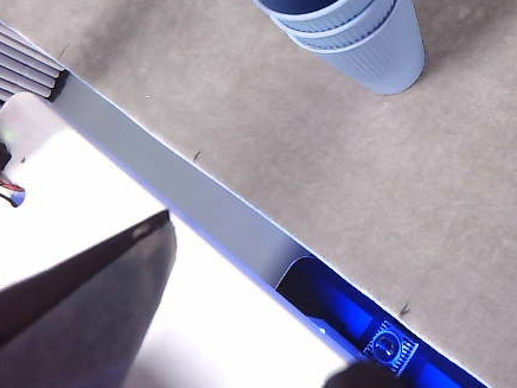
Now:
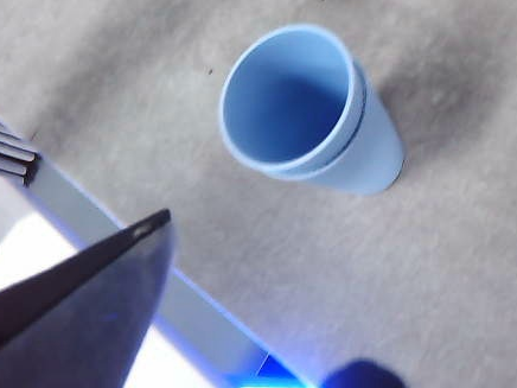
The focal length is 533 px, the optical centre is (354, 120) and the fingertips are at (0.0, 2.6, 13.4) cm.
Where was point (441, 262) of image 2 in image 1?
[464, 160]
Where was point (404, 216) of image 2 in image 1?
[429, 120]
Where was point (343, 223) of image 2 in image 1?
[370, 127]
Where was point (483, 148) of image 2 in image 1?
[507, 58]
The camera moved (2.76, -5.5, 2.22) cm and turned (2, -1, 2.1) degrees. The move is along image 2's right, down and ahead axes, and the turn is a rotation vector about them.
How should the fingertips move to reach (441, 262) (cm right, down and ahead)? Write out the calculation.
Match in image 1: (464, 160)
Lens distortion: small
With the camera's turn undone = (464, 160) rotated by (-2, 1, -2.1) degrees = (476, 175)
Parallax in y = 175 − 262 = -87 px
Pixels from centre = 175 − 120 = 55 px
Depth = (focal length × move down − pixels from centre × move ahead) / parallax = (533 × (-5.5) − 55 × 2.22) / (-87) = (-2931.5 − 122.1) / (-87) = -3053.6 / (-87) = 35.1 cm
Right of the camera = (x − centre x) × depth / focal length = (441 − 354) × 35.1 / 533 = 5.7 cm
Down from the camera = (y − centre y) × depth / focal length = (262 − 120) × 35.1 / 533 = 9.4 cm
Offset = (right, down, depth) − fingertips = (5.7, 9.4, 35.1) − (0.0, 2.6, 13.4) = (5.7, 6.8, 21.7) cm
Would closing now pinch that exact spot? no
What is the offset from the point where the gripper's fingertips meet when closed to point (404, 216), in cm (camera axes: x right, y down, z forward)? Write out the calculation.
Match in image 1: (429, 120)
Lens distortion: small
With the camera's turn undone = (429, 120) rotated by (-2, 1, -2.1) degrees = (439, 136)
Parallax in y = 136 − 216 = -80 px
Pixels from centre = 136 − 120 = 16 px
Depth = (focal length × move down − pixels from centre × move ahead) / parallax = (533 × (-5.5) − 16 × 2.22) / (-80) = (-2931.5 − 35.52) / (-80) = -2967.02 / (-80) = 37.1 cm
Right of the camera = (x − centre x) × depth / focal length = (404 − 354) × 37.1 / 533 = 3.5 cm
Down from the camera = (y − centre y) × depth / focal length = (216 − 120) × 37.1 / 533 = 6.7 cm
Offset = (right, down, depth) − fingertips = (3.5, 6.7, 37.1) − (0.0, 2.6, 13.4) = (3.5, 4.1, 23.7) cm
Would closing now pinch that exact spot? no
